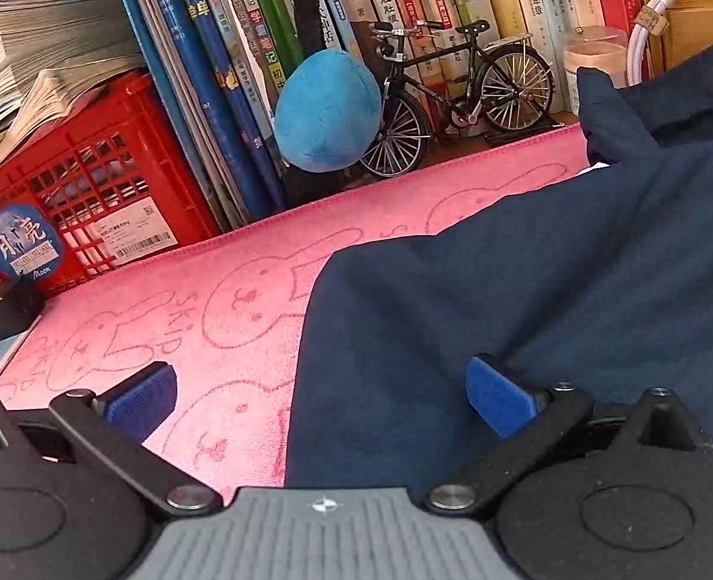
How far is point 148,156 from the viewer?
0.874ft

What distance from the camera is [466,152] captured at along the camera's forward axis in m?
0.30

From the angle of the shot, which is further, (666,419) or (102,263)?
(102,263)

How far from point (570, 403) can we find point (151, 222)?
29.5 cm

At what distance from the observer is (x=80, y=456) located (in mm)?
69

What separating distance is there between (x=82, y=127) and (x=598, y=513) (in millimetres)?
326

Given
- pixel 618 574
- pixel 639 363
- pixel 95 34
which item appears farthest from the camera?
pixel 95 34

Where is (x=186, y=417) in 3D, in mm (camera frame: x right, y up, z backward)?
(-76, -59, -187)

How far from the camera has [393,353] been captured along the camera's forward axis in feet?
0.51

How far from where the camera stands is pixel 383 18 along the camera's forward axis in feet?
0.88

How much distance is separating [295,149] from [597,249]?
0.18 metres

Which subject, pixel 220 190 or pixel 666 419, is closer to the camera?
pixel 666 419

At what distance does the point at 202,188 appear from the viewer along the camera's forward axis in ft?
0.96

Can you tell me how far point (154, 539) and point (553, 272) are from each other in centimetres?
15.2

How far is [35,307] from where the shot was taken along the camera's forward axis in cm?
32.0

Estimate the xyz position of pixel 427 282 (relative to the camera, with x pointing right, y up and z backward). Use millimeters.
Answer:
(27, 3, -170)

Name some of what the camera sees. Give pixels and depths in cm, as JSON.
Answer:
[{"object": "red crate", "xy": [57, 194], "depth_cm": 28.7}, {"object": "pink bunny-print mat", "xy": [183, 302], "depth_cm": 26.6}, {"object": "model bicycle", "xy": [457, 92], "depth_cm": 29.1}, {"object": "blue plush ball", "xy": [329, 110], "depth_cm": 24.2}]

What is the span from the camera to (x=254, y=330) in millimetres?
223
